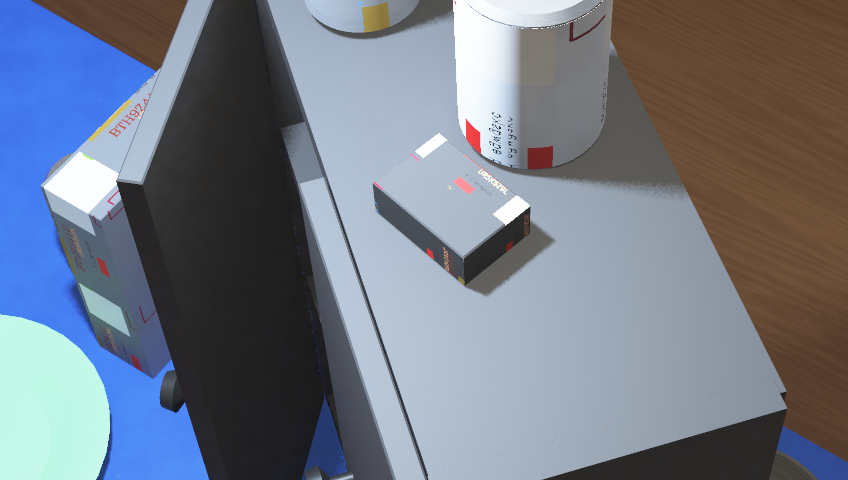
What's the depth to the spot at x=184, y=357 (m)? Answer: 0.97 meters
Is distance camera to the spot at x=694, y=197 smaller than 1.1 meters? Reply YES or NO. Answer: NO
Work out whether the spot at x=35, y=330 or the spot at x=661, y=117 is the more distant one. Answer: The spot at x=661, y=117
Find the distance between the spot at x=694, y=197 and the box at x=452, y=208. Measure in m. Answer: 1.68 meters
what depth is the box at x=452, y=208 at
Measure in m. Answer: 0.79 meters
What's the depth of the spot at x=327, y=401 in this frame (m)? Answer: 1.35 meters
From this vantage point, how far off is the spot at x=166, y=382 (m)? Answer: 1.05 meters
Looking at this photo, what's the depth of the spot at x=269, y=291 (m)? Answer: 1.12 meters
